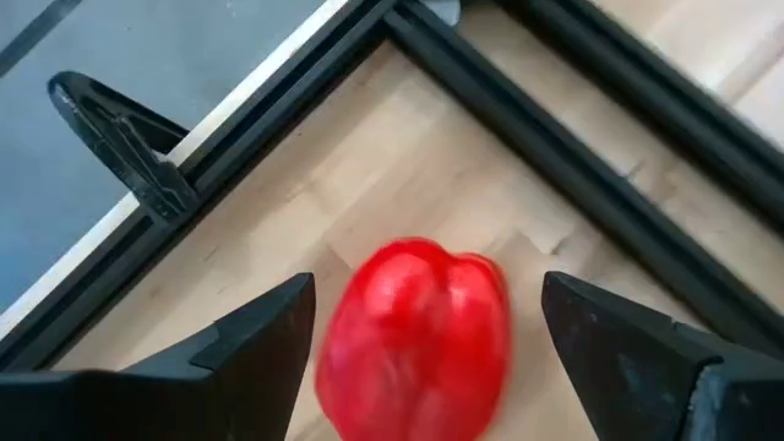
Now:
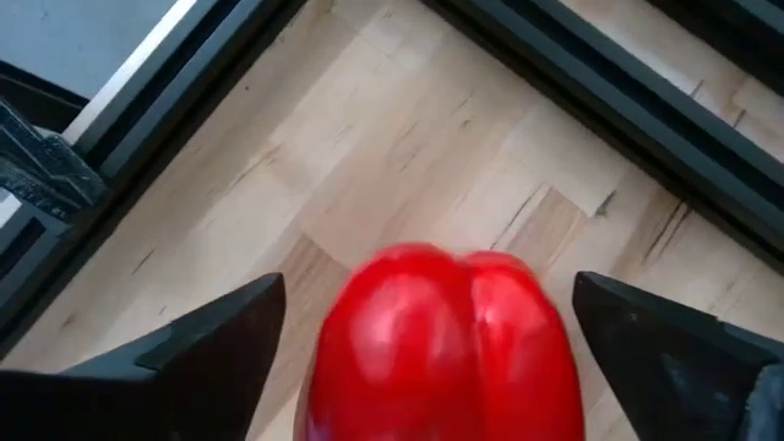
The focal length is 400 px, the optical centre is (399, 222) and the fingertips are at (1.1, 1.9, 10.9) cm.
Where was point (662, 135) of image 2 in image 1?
[598, 202]
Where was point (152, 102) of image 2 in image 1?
[237, 139]
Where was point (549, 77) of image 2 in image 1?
[523, 148]
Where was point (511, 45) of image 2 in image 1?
[496, 122]
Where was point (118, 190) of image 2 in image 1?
[202, 202]
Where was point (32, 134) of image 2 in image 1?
[152, 157]
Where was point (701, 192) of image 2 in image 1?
[630, 248]
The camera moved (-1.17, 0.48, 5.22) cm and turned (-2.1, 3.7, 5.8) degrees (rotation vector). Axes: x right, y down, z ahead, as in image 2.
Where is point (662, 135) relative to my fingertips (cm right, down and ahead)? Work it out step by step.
Same point in image 1: (598, 202)
Lens distortion: small
Without the rotation = (598, 202) rotated by (2.1, -3.7, -5.8) degrees = (564, 170)
Disparity in x = 564 - 662 = -98 px
Pixels from centre = 564 - 399 = 165 px
Depth = (focal length × move right - pixels from centre × move ahead) / disparity = (400 × (-1.17) - 165 × 5.22) / (-98) = (-468 - 861.3) / (-98) = -1329.3 / (-98) = 13.6 cm
Right of the camera = (x - centre x) × depth / focal length = (662 - 399) × 13.6 / 400 = 8.9 cm
Down from the camera = (y - centre y) × depth / focal length = (135 - 222) × 13.6 / 400 = -3.0 cm
From the fingertips = (right, down, depth) - fingertips = (8.9, -3.0, 13.6) - (1.1, 1.9, 10.9) = (7.8, -4.9, 2.7) cm
Between the fingers? no
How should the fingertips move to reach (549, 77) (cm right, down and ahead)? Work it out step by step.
Same point in image 1: (523, 148)
Lens distortion: small
Without the rotation = (523, 148) rotated by (2.1, -3.7, -5.8) degrees = (487, 123)
Disparity in x = 487 - 549 = -62 px
Pixels from centre = 487 - 399 = 88 px
Depth = (focal length × move right - pixels from centre × move ahead) / disparity = (400 × (-1.17) - 88 × 5.22) / (-62) = (-468 - 459.36) / (-62) = -927.36 / (-62) = 15.0 cm
Right of the camera = (x - centre x) × depth / focal length = (549 - 399) × 15.0 / 400 = 5.6 cm
Down from the camera = (y - centre y) × depth / focal length = (77 - 222) × 15.0 / 400 = -5.4 cm
From the fingertips = (right, down, depth) - fingertips = (5.6, -5.4, 15.0) - (1.1, 1.9, 10.9) = (4.5, -7.3, 4.1) cm
Between the fingers? no
